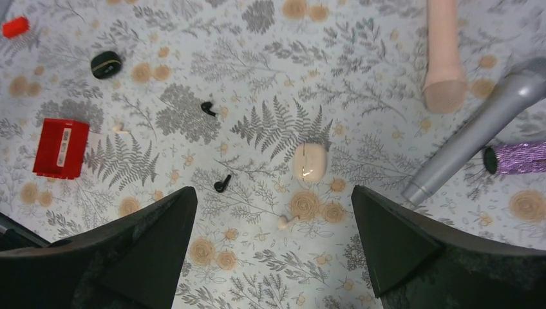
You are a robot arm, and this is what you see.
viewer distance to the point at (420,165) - 378 mm
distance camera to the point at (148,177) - 460 mm
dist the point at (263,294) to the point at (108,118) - 399 mm
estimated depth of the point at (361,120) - 402 mm
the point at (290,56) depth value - 439 mm
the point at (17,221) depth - 503 mm
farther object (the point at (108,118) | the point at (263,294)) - the point at (108,118)
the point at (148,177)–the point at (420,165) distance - 417 mm
